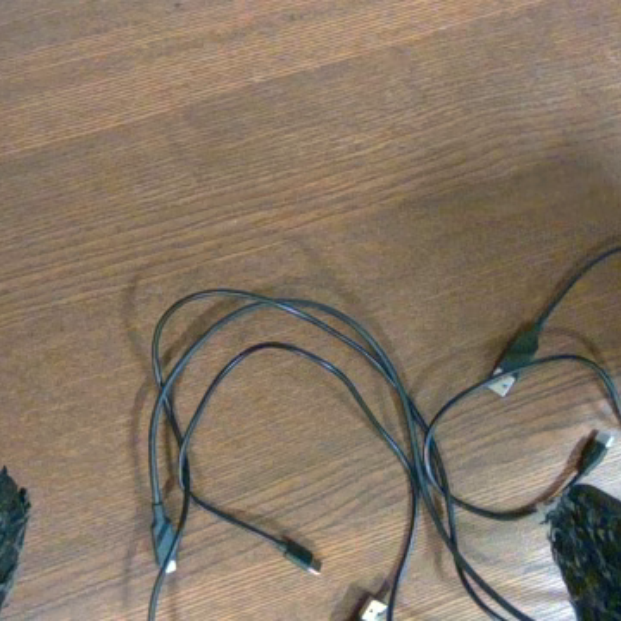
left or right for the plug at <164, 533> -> Left
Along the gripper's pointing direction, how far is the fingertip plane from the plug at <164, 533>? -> 0.158 m
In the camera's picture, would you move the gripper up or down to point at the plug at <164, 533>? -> Down
